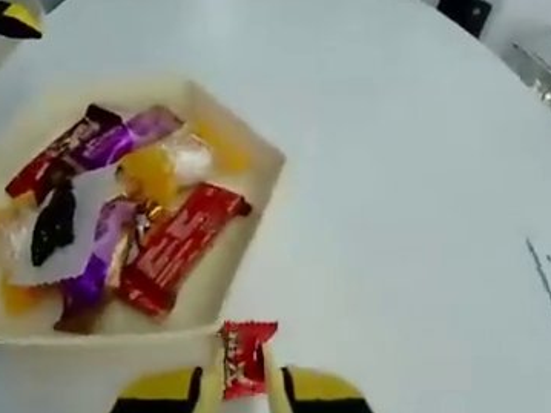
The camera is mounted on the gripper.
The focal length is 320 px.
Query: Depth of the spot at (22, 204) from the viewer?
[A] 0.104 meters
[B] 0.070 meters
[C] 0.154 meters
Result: C
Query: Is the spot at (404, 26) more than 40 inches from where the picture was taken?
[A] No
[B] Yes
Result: A
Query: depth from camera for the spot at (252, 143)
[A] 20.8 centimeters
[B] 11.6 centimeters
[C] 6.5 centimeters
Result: A
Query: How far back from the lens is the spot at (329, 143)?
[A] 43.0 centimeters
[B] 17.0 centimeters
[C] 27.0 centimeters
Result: C
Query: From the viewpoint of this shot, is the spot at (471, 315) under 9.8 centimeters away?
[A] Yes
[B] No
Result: B
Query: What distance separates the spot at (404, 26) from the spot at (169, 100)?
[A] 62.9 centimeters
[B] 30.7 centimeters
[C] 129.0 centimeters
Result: A
